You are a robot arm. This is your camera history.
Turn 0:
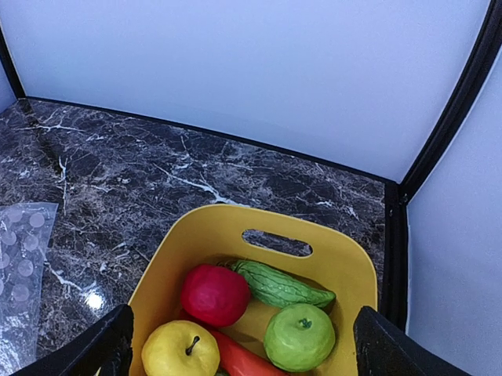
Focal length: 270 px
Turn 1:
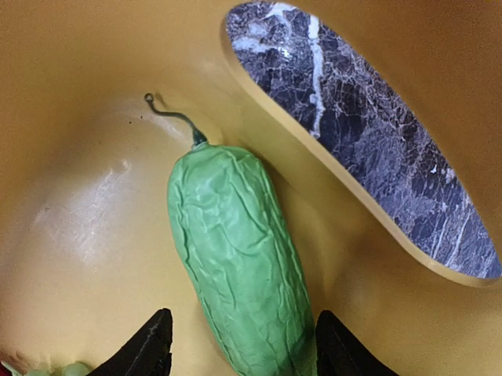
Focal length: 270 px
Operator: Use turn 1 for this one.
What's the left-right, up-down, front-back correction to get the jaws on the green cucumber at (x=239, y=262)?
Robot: left 2 mm / up 33 mm / back 1 mm
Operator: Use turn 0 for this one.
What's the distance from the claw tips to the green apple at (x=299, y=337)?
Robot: 172 mm
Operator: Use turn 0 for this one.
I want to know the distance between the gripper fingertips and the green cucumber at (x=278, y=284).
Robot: 214 mm
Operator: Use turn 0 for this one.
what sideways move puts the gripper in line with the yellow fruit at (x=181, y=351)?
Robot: left 57 mm
